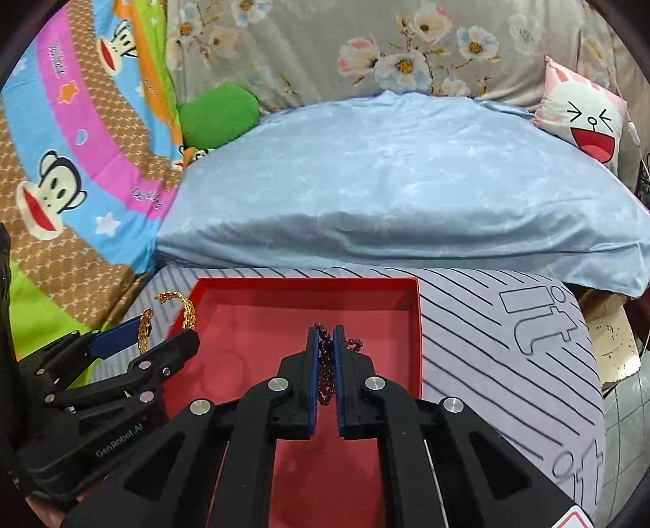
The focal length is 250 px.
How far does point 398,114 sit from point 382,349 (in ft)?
2.457

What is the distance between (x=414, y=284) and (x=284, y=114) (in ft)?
3.204

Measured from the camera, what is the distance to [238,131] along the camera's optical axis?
2.737ft

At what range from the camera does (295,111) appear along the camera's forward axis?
87.0 cm

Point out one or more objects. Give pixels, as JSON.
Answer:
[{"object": "dark red beaded strand", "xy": [325, 373]}]

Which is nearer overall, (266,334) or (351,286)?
(351,286)

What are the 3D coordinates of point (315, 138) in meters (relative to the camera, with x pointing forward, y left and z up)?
(0.594, 0.030, 0.354)

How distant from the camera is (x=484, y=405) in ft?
0.517

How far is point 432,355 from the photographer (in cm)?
20.4

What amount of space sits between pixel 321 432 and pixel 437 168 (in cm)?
41.4

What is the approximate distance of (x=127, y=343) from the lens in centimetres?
13.8

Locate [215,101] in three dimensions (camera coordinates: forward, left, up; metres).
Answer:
(0.768, 0.446, 0.691)

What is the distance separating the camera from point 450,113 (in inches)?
24.35

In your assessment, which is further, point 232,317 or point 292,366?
point 232,317

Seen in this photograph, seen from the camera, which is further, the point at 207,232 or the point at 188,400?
the point at 207,232

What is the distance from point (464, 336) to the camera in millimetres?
207

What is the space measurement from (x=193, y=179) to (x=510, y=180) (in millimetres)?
744

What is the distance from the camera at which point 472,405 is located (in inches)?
6.37
